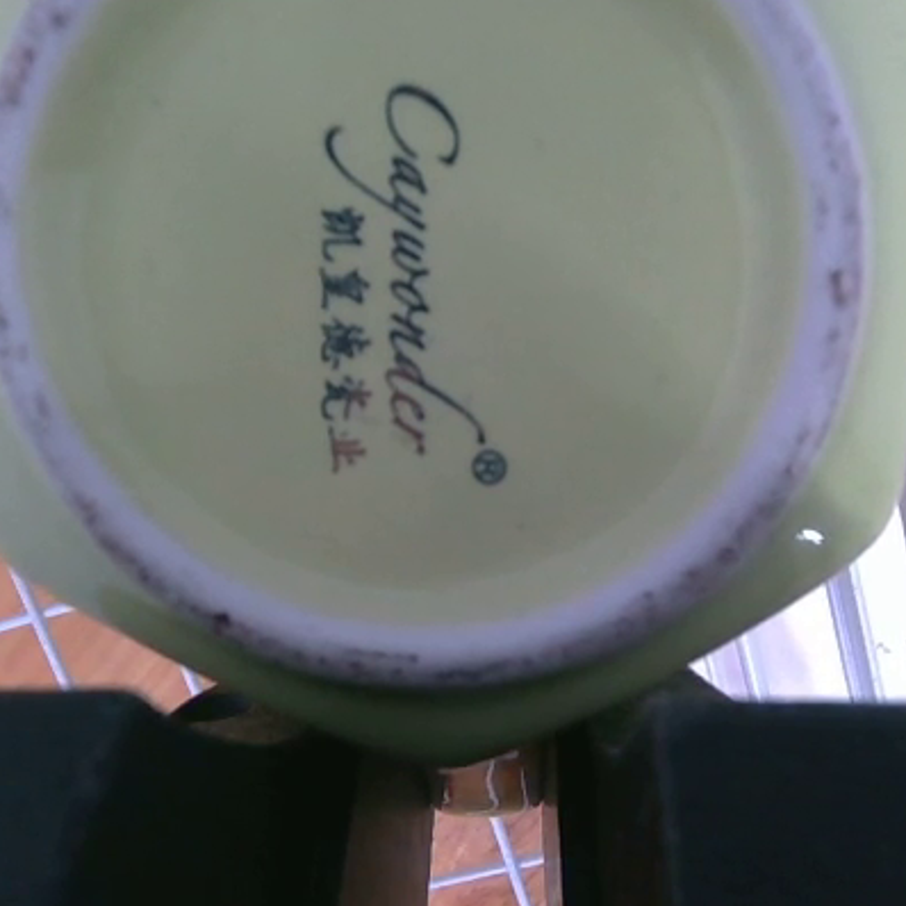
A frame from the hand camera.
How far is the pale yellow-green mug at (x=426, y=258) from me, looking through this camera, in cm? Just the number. 6.3
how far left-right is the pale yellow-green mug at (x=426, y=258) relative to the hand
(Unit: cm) left by 0.1
